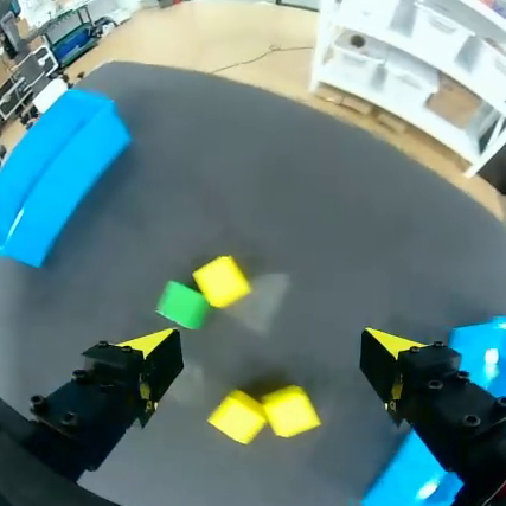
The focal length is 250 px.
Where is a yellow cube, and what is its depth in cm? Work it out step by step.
Pixel: (223, 282)
Edge pixels: (210, 262), (234, 302)
Apparent size = √((234 − 210)² + (302 − 262)²) = 47 px
Actual size ≈ 3.6 cm
Depth = focal length × actual size / apparent size = 250 × 3.6 / 47 = 19.1 cm
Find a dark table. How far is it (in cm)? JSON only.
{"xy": [366, 241], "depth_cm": 23.1}
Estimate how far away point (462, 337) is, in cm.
19.1
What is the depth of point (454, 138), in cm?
105.8
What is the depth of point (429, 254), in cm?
22.9
